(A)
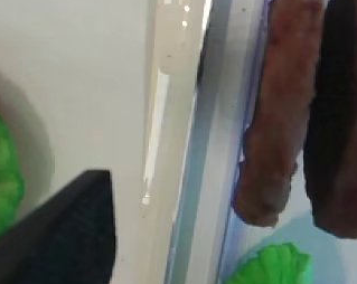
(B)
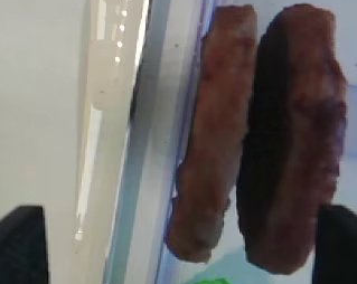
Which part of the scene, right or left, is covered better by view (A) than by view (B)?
Left.

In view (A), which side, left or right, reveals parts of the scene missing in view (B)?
Left.

